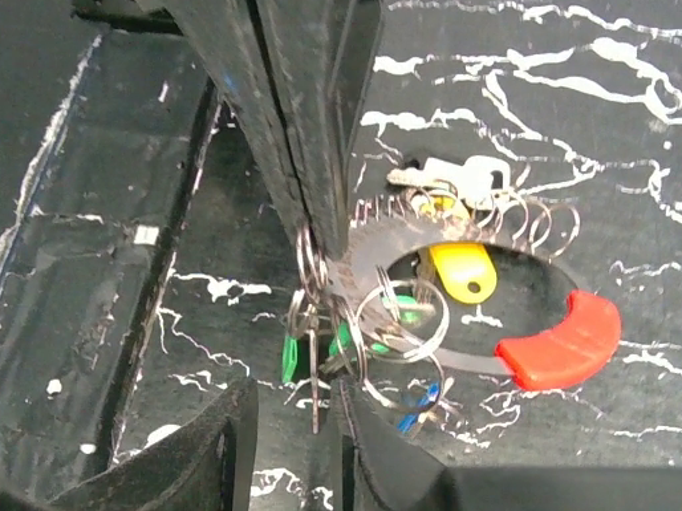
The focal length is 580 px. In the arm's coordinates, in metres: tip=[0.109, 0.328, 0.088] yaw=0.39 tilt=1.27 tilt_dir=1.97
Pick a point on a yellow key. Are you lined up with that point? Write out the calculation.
Yellow key: at (462, 262)
Going straight down, the gripper lands at: (303, 443)
Offset right in the picture: about 0.066 m
Offset up in the picture: about 0.070 m
Picture right, in the arm's axes = (cos(yaw), sin(yaw)) = (cos(0.39), sin(0.39)) = (0.925, 0.380)
Picture up, in the arm's axes = (-sin(yaw), cos(yaw)) = (-0.380, 0.925)
Move = offset right * picture right + offset up * picture up = 0.066 * (0.925, 0.380) + 0.070 * (-0.380, 0.925) = (0.034, 0.090) m
Target = tip + move = (0.109, 0.328) + (0.034, 0.090) = (0.143, 0.418) m
Distance to move = sqrt(0.034^2 + 0.090^2) = 0.096 m
Lined up (within 0.02 m)? 0.096 >= 0.02, so no
